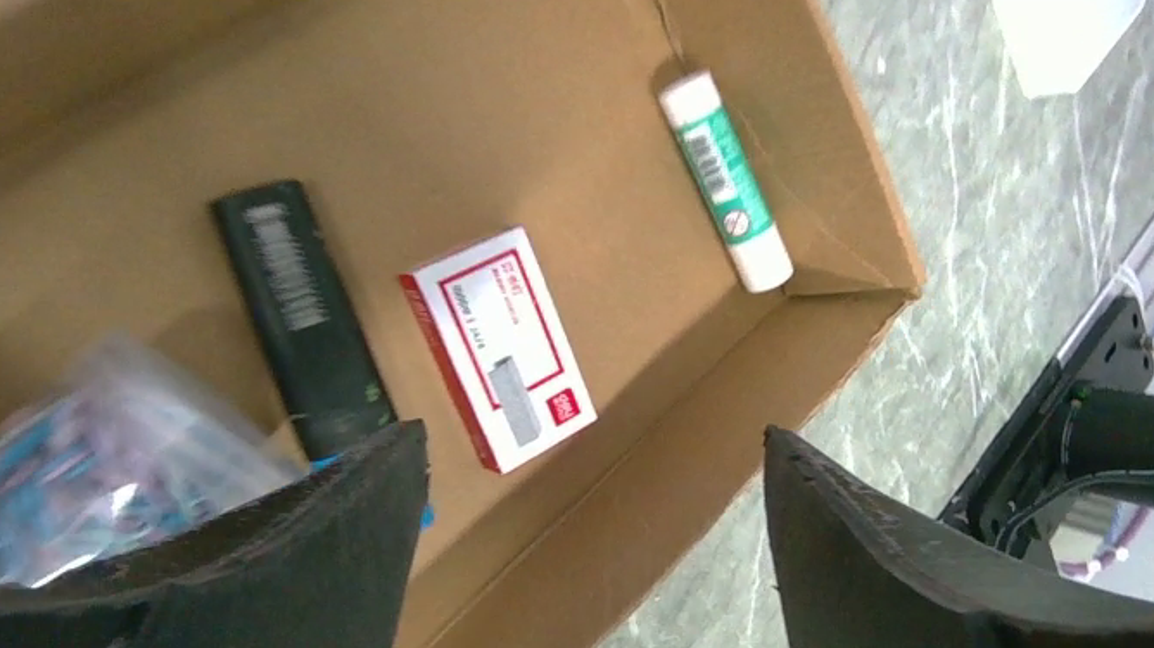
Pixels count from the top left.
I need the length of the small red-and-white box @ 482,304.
Approximately 6.7 cm
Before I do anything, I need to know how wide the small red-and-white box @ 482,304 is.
Approximately 4.0 cm
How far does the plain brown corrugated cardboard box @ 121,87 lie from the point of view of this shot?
Approximately 18.2 cm
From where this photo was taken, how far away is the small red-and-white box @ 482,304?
Approximately 22.3 cm
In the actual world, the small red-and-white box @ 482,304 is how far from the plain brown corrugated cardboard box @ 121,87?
Approximately 10.5 cm
